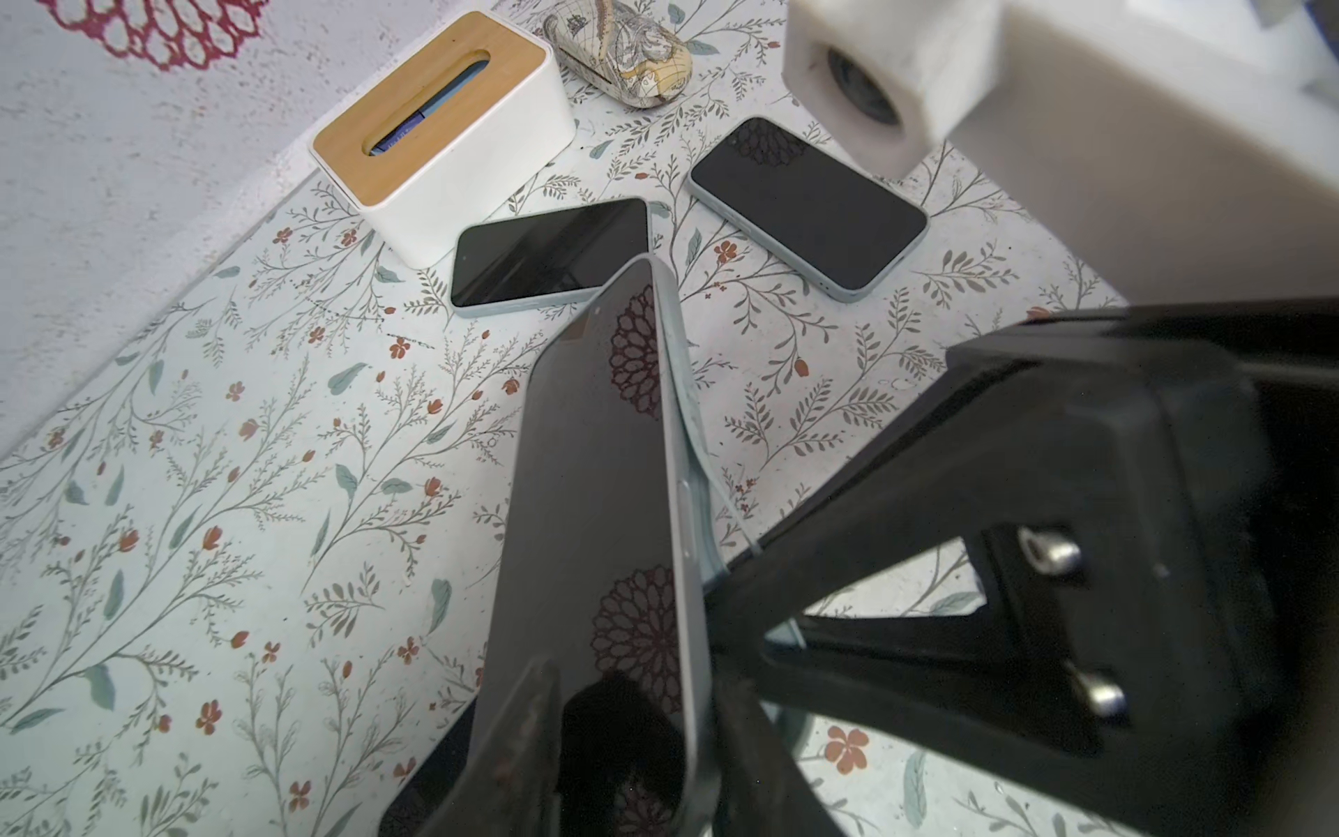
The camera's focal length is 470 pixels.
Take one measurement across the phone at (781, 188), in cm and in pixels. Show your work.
Real size ~ 15.2 cm
Endpoints: (716, 144), (895, 265)
Apparent size = sqrt((895 - 716)**2 + (265 - 144)**2) = 216 px
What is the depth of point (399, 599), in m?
0.274
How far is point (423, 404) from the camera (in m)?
0.320
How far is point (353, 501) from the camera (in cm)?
30.5
